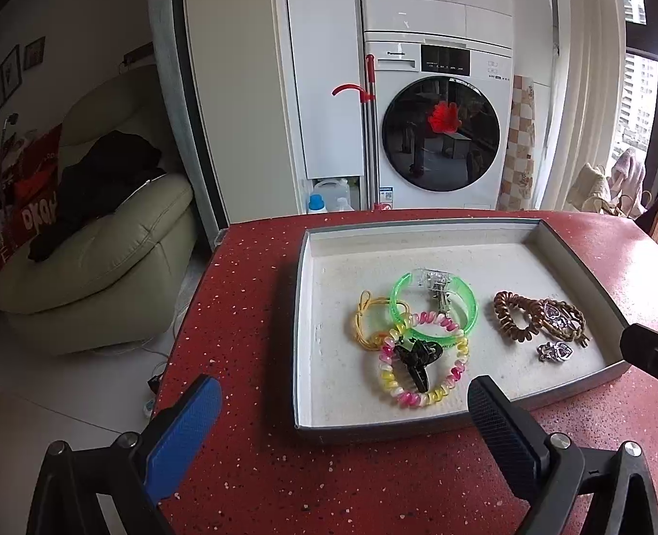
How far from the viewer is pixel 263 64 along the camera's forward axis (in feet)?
2.177

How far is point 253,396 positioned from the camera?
0.204 metres

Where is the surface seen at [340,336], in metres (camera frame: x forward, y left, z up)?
(0.237, -0.009, -0.056)

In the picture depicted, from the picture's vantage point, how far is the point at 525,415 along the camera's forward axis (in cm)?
6.9

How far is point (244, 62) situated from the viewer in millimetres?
656

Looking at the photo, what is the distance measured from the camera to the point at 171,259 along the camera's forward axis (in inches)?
31.30

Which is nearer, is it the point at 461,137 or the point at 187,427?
the point at 187,427

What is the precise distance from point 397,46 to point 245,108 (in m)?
0.581

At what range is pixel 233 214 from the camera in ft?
3.187

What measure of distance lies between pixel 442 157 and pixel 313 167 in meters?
0.531

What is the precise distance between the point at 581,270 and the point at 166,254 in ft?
2.928

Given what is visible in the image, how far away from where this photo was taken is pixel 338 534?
120mm

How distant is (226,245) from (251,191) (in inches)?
23.35

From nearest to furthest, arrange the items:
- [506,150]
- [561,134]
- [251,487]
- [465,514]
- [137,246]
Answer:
[465,514], [251,487], [137,246], [561,134], [506,150]

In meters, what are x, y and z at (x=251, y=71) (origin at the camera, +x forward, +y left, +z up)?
(0.674, 0.220, 0.548)

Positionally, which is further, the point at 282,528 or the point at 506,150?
the point at 506,150

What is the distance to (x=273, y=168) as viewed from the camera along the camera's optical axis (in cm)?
86.6
